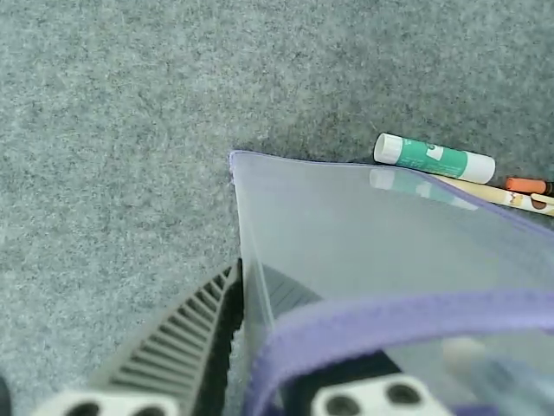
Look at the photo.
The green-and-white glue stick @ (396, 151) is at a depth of 26.7 cm.
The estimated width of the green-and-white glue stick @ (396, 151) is 1.8 cm.
